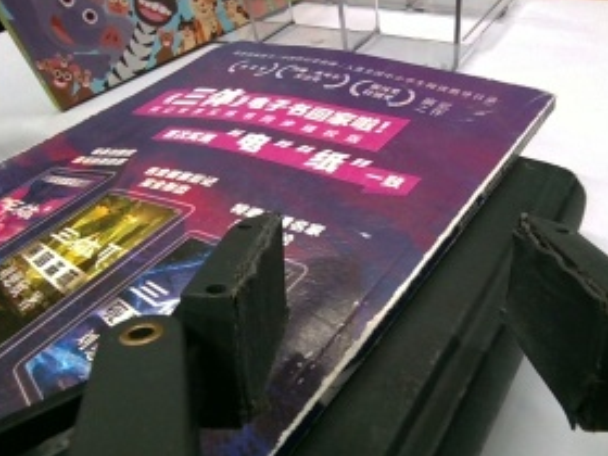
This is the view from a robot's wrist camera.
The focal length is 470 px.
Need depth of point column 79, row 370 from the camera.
10.1 cm or so.
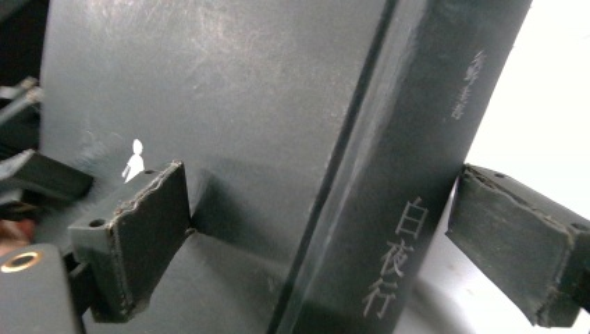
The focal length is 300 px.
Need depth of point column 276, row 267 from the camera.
8.1 cm or so.
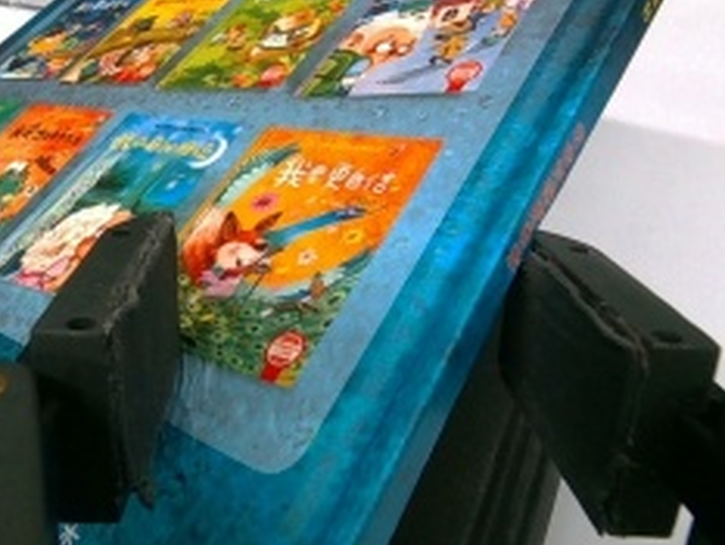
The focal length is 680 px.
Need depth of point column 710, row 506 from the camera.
7.0 cm or so.
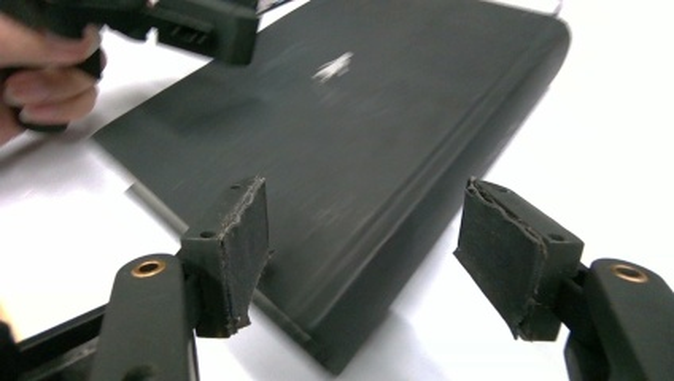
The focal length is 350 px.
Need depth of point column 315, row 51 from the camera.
20.5 cm or so.
